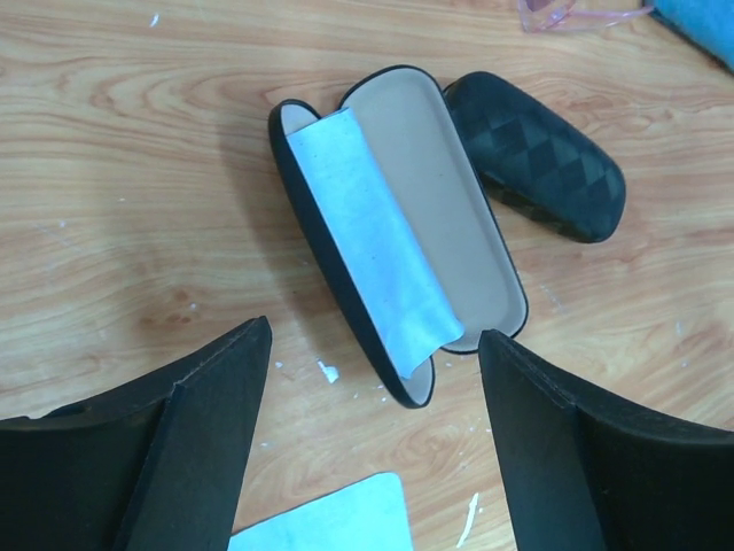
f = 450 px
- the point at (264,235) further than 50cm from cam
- No
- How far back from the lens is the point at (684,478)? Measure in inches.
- The point at (684,478) appears at a camera distance of 2.0in.
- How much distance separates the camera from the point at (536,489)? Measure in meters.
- Looking through the camera, the point at (536,489) is about 0.094m away.
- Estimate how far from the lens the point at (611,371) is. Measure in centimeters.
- Relative to the camera, the point at (611,371) sits at a depth of 35.0cm.
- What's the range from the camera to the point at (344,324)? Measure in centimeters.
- The camera sees the point at (344,324) at a depth of 24.7cm.
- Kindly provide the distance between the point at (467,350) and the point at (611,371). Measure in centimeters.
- The distance of the point at (467,350) from the point at (611,371) is about 15.6cm.
